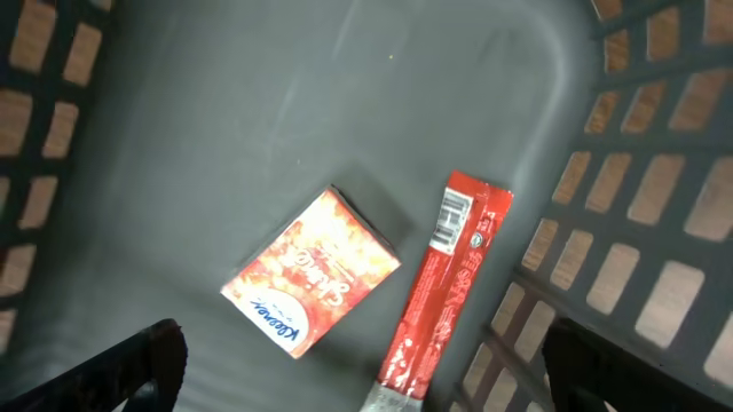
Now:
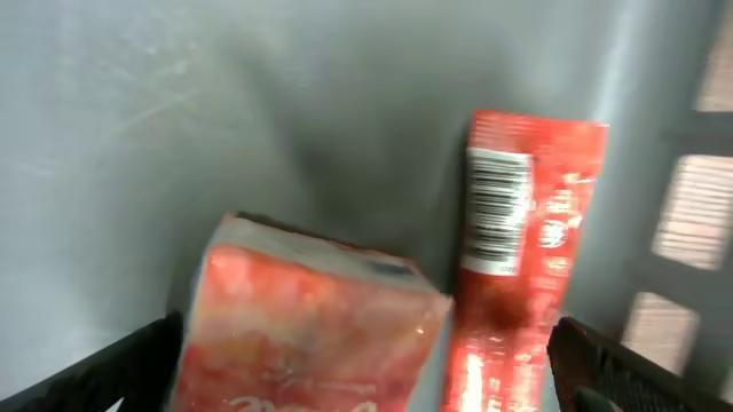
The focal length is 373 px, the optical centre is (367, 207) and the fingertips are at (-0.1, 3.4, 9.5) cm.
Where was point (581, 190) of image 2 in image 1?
[495, 222]
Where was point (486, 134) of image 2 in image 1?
[454, 184]
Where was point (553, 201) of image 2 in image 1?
[479, 224]
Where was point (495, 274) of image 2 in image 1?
[441, 250]
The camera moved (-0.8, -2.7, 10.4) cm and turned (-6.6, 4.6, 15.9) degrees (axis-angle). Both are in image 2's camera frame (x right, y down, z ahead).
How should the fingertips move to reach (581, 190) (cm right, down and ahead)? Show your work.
Match in image 1: (495, 222)
Lens distortion: small
Without the rotation = (495, 222) rotated by (6.6, -4.6, -15.9) degrees = (457, 149)
Parallax in x = 457 - 581 = -124 px
Pixels from centre = 457 - 367 = 90 px
Depth = (focal length * move right - pixels from centre * move ahead) / parallax = (373 * (-0.8) - 90 * 10.4) / (-124) = (-298.4 - 936) / (-124) = -1234.4 / (-124) = 10.0 cm
Right of the camera = (x - centre x) * depth / focal length = (581 - 367) * 10.0 / 373 = 5.7 cm
Down from the camera = (y - centre y) * depth / focal length = (190 - 207) * 10.0 / 373 = -0.5 cm
Offset = (right, down, depth) - fingertips = (5.7, -0.5, 10.0) - (-0.1, 3.4, 9.5) = (5.8, -3.9, 0.5) cm
Between the fingers? no
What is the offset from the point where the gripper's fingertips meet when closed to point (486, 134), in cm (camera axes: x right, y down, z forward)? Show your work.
Match in image 1: (454, 184)
Lens distortion: small
Without the rotation = (454, 184) rotated by (6.6, -4.6, -15.9) degrees = (409, 122)
Parallax in x = 409 - 486 = -77 px
Pixels from centre = 409 - 367 = 42 px
Depth = (focal length * move right - pixels from centre * move ahead) / parallax = (373 * (-0.8) - 42 * 10.4) / (-77) = (-298.4 - 436.8) / (-77) = -735.2 / (-77) = 9.5 cm
Right of the camera = (x - centre x) * depth / focal length = (486 - 367) * 9.5 / 373 = 3.0 cm
Down from the camera = (y - centre y) * depth / focal length = (134 - 207) * 9.5 / 373 = -1.9 cm
Offset = (right, down, depth) - fingertips = (3.0, -1.9, 9.5) - (-0.1, 3.4, 9.5) = (3.1, -5.3, 0.0) cm
Between the fingers? no
